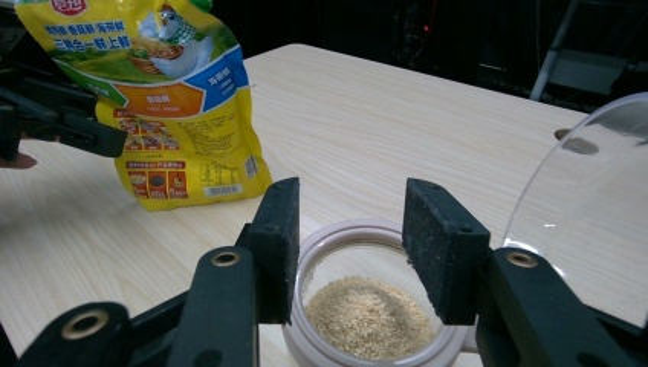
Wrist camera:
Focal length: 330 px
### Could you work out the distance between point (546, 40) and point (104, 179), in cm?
178.2

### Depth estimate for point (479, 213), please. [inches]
12.0

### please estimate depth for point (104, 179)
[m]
0.353

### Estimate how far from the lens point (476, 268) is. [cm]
7.3

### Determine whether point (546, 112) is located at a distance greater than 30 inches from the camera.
no

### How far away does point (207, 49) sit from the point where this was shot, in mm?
235

